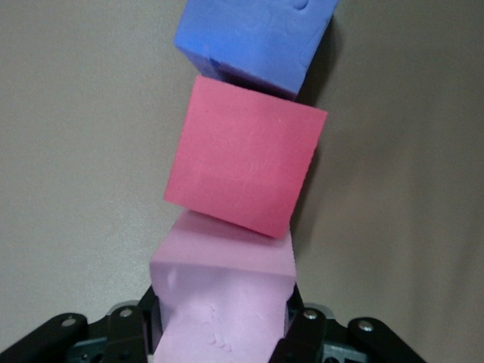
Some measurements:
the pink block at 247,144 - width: 6cm
